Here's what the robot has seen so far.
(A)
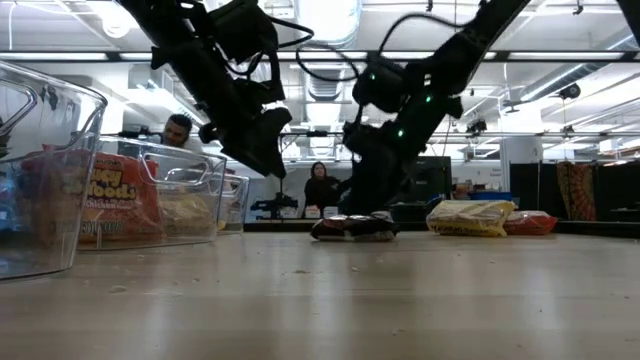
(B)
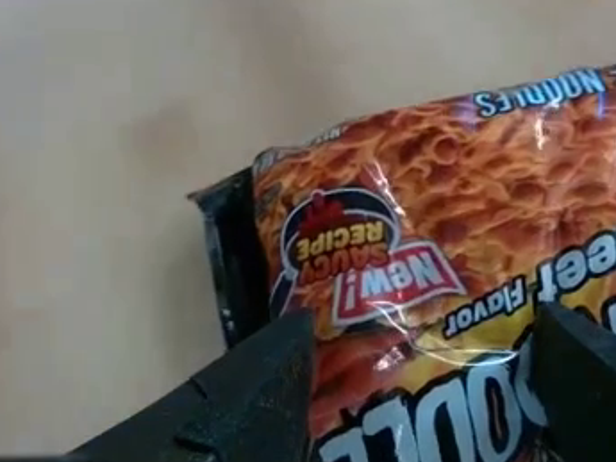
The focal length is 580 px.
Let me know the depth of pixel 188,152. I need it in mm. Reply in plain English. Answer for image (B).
The distance from the camera to pixel 188,152 is 152 mm.

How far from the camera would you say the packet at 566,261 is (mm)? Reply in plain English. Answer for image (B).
From where the picture was taken, the packet at 566,261 is about 97 mm away.

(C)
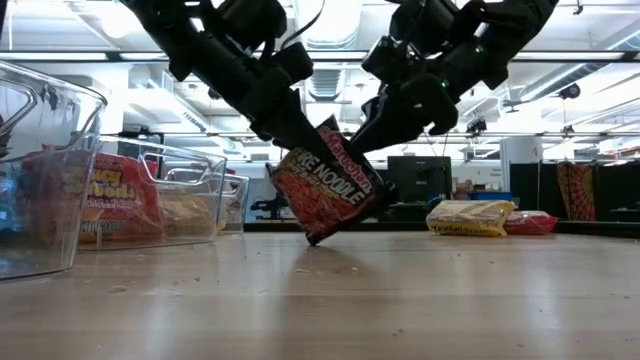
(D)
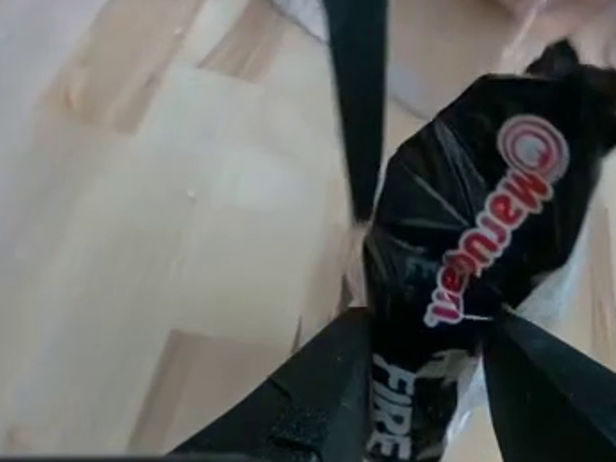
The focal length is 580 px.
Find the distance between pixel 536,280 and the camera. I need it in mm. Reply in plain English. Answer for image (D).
The distance between the lens and pixel 536,280 is 94 mm.

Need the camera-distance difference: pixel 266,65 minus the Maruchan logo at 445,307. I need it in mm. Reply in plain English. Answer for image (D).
Subtracting the depth of the Maruchan logo at 445,307 from that of pixel 266,65 gives 198 mm.

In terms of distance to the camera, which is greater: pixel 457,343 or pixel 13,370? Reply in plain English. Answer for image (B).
As for pixel 457,343 and pixel 13,370, the farther away is pixel 13,370.

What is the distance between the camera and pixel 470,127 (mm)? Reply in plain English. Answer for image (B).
Pixel 470,127 sits 112 mm from the camera.

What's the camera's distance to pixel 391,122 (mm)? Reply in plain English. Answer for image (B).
Pixel 391,122 sits 118 mm from the camera.

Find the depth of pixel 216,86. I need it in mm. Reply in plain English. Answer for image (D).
The camera is separated from pixel 216,86 by 281 mm.

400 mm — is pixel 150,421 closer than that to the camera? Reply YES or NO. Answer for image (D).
YES

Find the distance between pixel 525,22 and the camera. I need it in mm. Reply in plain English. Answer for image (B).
In camera coordinates, pixel 525,22 has a depth of 140 mm.

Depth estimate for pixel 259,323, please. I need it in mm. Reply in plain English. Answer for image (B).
The camera depth at pixel 259,323 is 124 mm.

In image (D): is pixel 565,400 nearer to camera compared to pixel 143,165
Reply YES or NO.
YES

